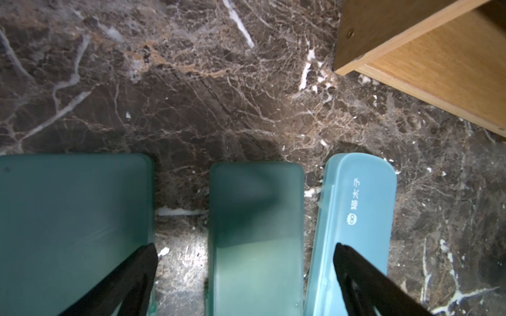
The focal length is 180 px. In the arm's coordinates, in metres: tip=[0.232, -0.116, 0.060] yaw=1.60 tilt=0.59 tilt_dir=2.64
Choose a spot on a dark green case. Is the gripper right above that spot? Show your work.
Dark green case: at (254, 208)
Spot straight below the gripper: (238, 236)
Offset right in the picture ≈ 0.011 m
Offset up in the picture ≈ 0.017 m
Picture right, in the arm's axes = (cos(yaw), sin(yaw)) = (cos(1.60), sin(1.60)) = (-0.029, 1.000)
Picture up, in the arm's axes = (-sin(yaw), cos(yaw)) = (-1.000, -0.029)
Move = offset right × picture right + offset up × picture up = 0.011 × (-0.029, 1.000) + 0.017 × (-1.000, -0.029) = (-0.017, 0.011) m
New position = tip + move = (0.232, -0.116) + (-0.017, 0.011) = (0.215, -0.105) m
Distance to move = √((-0.017)² + 0.011²) = 0.02025 m
Lined up (within 0.02 m)? 0.02025 ≥ 0.02, so no
